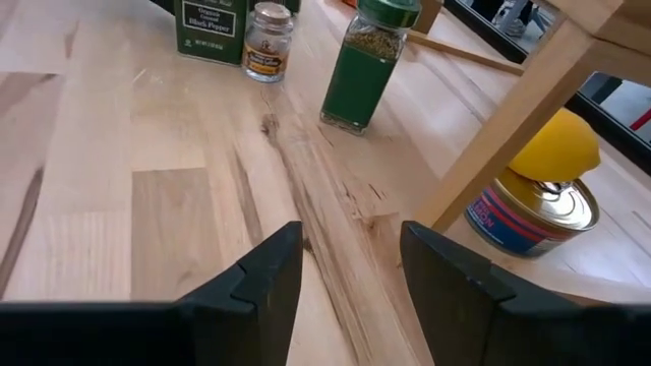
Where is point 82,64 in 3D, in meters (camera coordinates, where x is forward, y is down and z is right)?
(0.256, -0.093, -0.188)

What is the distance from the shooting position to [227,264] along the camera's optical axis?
0.179m

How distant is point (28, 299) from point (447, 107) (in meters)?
0.376

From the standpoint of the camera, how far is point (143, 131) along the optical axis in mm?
227

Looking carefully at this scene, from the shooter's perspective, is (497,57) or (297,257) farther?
(497,57)

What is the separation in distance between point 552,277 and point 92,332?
283 mm

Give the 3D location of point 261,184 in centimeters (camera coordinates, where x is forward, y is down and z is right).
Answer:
(22.4, 0.1, -4.1)

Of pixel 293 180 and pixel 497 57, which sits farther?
pixel 497 57

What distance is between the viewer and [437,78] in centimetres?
41.4

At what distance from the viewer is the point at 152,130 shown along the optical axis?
22.9cm

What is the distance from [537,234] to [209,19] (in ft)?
1.001

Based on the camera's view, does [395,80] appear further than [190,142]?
Yes

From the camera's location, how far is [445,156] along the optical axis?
0.304 meters

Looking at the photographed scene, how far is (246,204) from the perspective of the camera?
20.9 cm

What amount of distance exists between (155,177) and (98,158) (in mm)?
37

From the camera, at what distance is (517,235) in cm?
22.6

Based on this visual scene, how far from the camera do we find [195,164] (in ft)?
0.721
